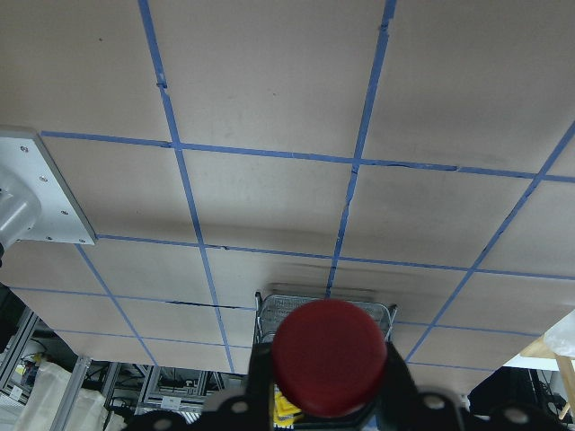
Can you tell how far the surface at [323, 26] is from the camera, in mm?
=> 410 mm
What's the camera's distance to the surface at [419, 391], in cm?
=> 11.8 cm
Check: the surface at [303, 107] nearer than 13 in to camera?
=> No
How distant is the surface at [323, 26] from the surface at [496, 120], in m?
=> 0.229 m
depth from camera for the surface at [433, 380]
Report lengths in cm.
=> 119.1 cm
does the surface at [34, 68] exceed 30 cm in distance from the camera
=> Yes
